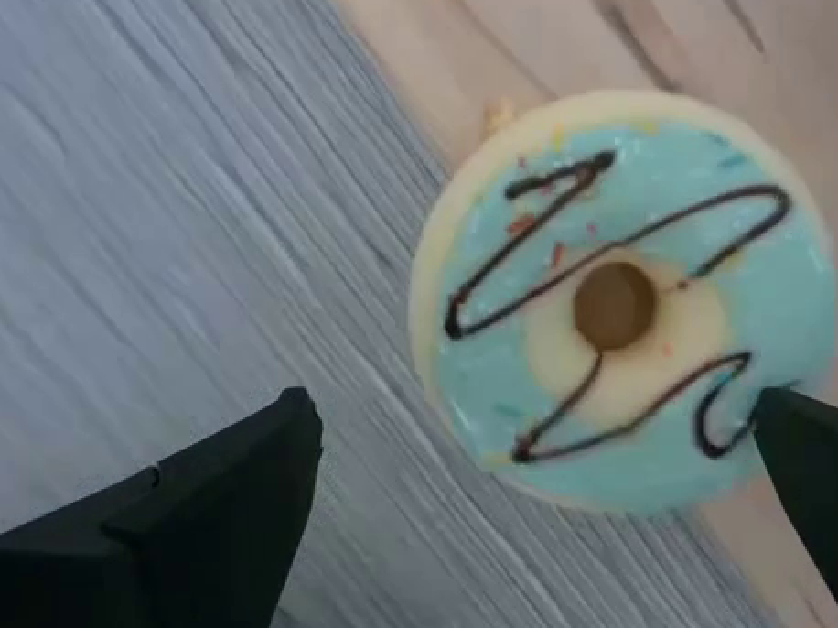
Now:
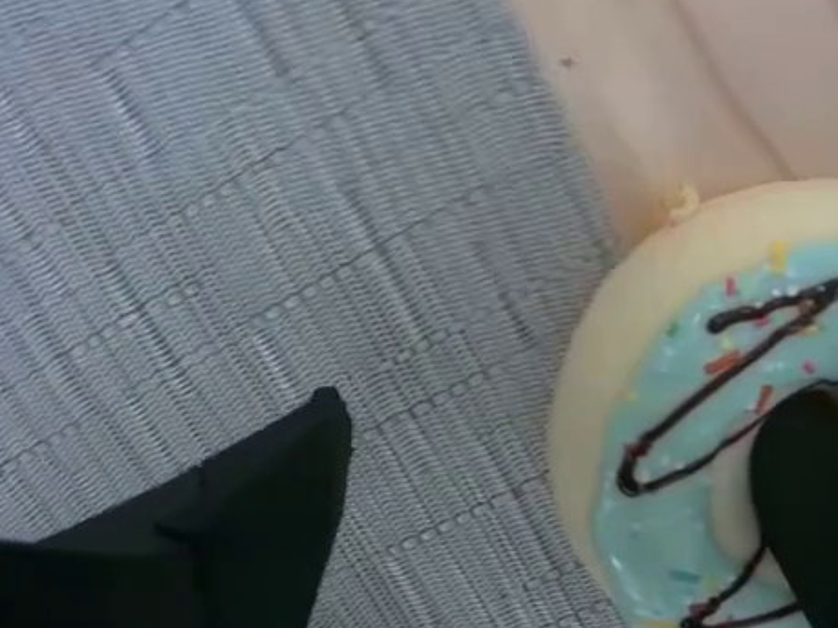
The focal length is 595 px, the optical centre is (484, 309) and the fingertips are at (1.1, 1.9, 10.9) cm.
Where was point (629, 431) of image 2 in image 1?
[451, 283]
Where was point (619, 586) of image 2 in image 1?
[459, 424]
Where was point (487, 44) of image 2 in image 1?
[307, 17]
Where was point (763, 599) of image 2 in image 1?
[580, 429]
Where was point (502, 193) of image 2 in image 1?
[346, 148]
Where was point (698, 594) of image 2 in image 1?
[520, 426]
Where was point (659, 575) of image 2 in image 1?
[488, 411]
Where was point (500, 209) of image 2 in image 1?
[347, 161]
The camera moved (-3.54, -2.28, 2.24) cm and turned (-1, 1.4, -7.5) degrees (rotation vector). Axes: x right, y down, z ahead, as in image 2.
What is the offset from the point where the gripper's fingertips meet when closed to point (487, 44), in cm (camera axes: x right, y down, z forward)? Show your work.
Same point in image 1: (307, 17)
Lens distortion: small
Corrected for the turn = (307, 17) rotated by (1, -1.4, 7.5) degrees = (330, -20)
Shift in x = 330 - 487 = -157 px
Pixels from centre = 330 - 484 = -154 px
Depth = (focal length * move right - pixels from centre * move ahead) / shift = (595 * (-3.54) - (-154) * 2.24) / (-157) = (-2106.3 - (-344.96)) / (-157) = -1761.34 / (-157) = 11.2 cm
Right of the camera = (x - centre x) * depth / focal length = (487 - 484) * 11.2 / 595 = 0.1 cm
Down from the camera = (y - centre y) * depth / focal length = (44 - 309) * 11.2 / 595 = -5.0 cm
Offset = (right, down, depth) - fingertips = (0.1, -5.0, 11.2) - (1.1, 1.9, 10.9) = (-1.0, -6.9, 0.3) cm
Between the fingers? no
